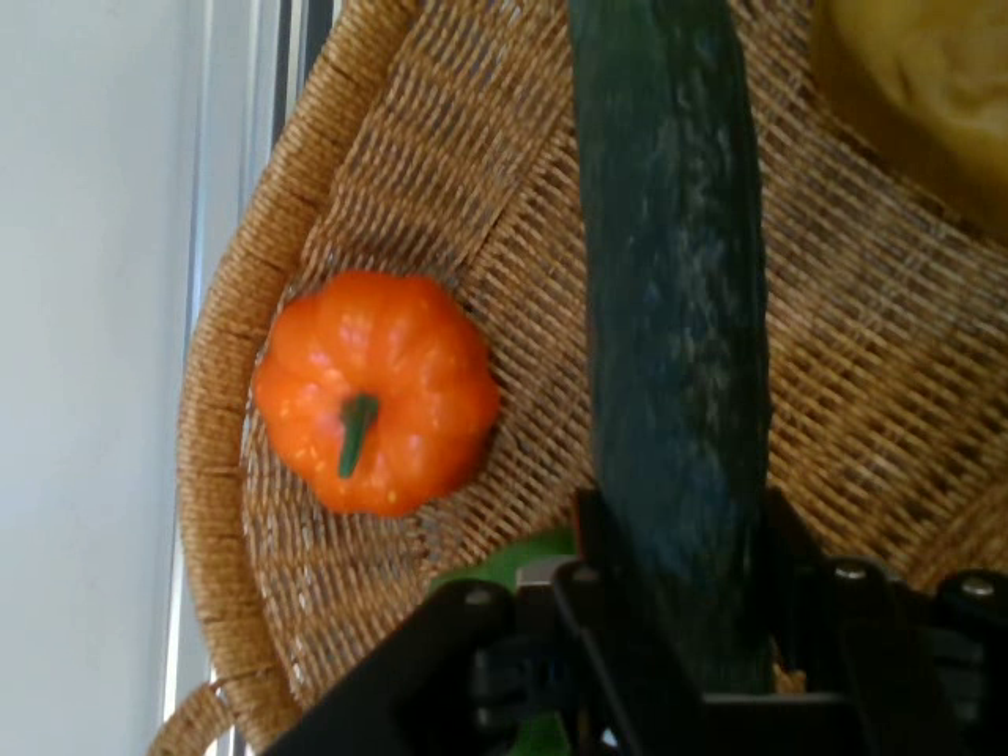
What depth would a depth sensor at the camera report for the long dark green cucumber at (670, 317) (centimeters)?

15.6

Which of the wicker basket at (396, 174) and the green vegetable at (504, 564) is at the front, depth-wise?

green vegetable

Would the small orange pumpkin at (374, 389) make it through a 10cm-wide passage?

Yes.

Based on this photo, what's the distance between the small orange pumpkin at (374, 389) and the yellow-brown fruit at (930, 77) (centimeters)?

17.2

Out of the yellow-brown fruit at (930, 77) and the small orange pumpkin at (374, 389), which one is the farther away?

small orange pumpkin

